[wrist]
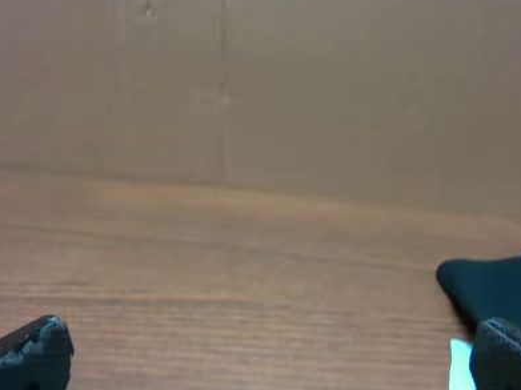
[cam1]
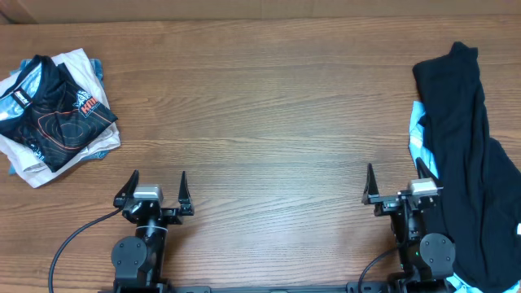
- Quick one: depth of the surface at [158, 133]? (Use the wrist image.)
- 62.6 centimeters
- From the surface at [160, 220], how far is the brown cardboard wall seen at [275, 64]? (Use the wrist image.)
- 25.1 centimeters
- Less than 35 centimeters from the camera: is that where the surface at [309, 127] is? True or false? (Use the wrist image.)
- False
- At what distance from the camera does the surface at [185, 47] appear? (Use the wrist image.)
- 56.9 centimeters
